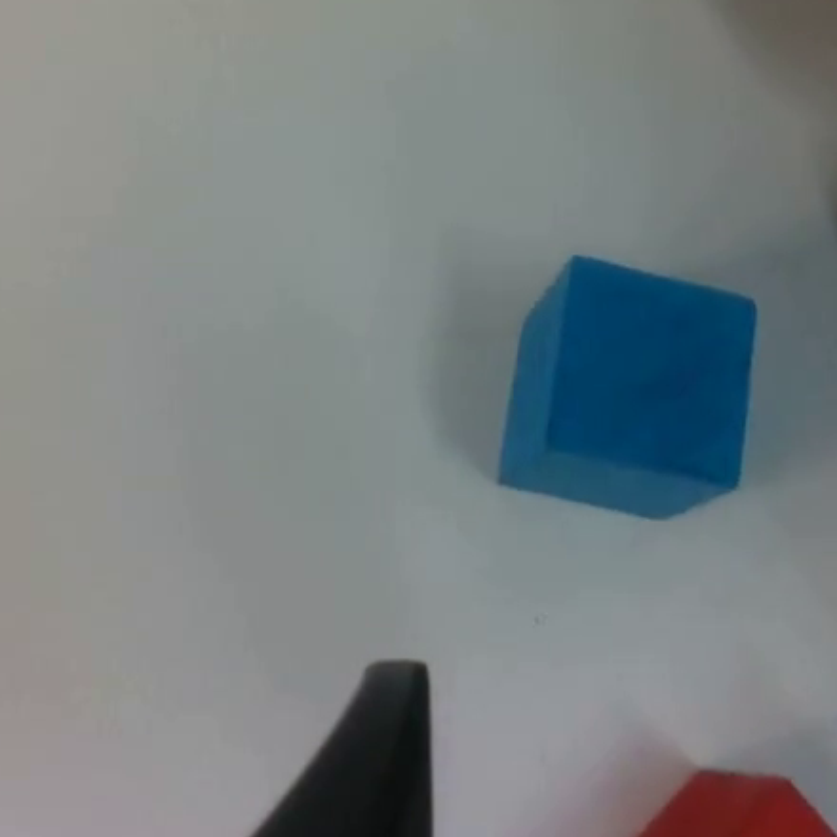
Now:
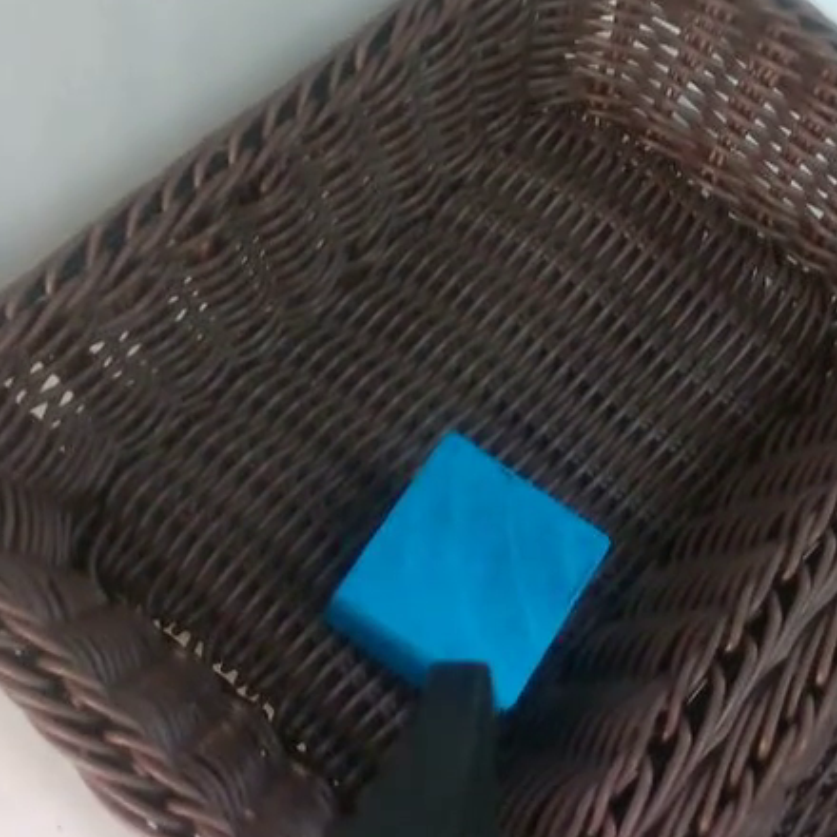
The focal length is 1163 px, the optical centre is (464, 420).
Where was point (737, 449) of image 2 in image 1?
out of view
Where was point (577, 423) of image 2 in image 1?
out of view
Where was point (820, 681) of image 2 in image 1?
out of view
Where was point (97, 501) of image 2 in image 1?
out of view
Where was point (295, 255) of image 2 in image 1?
out of view
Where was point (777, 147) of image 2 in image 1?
out of view
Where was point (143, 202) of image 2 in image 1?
out of view
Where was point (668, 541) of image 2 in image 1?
out of view
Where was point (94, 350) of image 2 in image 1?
out of view
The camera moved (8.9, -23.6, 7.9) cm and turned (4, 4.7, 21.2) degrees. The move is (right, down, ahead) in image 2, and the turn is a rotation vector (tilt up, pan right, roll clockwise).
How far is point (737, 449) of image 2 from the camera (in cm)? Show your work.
Same point in image 1: out of view, so can't triangulate
Depth ≈ 35.8 cm
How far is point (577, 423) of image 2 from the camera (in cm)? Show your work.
Same point in image 1: out of view, so can't triangulate
Depth ≈ 35.3 cm
